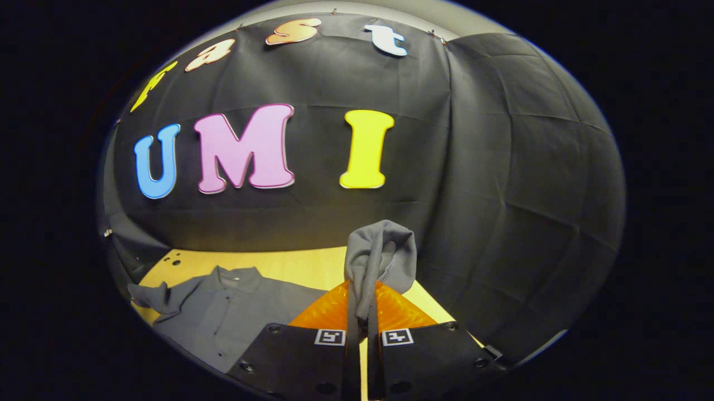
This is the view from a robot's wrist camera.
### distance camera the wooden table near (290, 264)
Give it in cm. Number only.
59.3

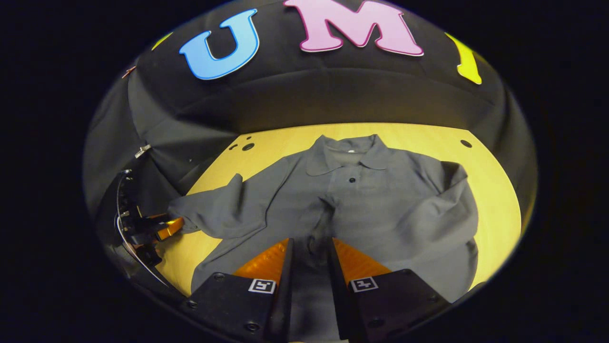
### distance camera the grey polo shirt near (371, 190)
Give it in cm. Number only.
29.3

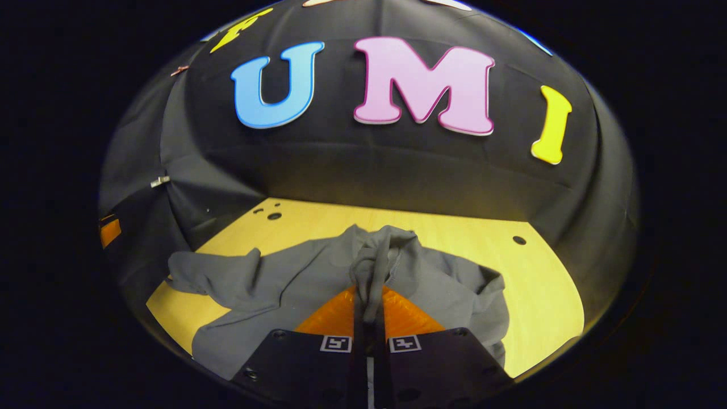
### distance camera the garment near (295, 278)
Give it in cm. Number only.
33.6

